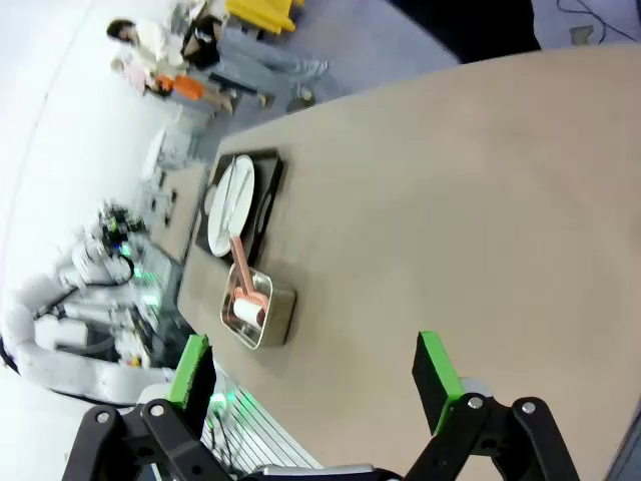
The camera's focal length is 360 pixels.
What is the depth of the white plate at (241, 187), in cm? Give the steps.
True size ≈ 25.9 cm
Edge pixels: (216, 254), (245, 155)
Apparent size = √((245 - 216)² + (254 - 155)²) = 103 px
Distance = focal length · true size / apparent size = 360 · 25.9 / 103 = 90.5 cm
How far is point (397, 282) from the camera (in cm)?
44.9
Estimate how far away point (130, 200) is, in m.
4.26
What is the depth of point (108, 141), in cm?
394.7
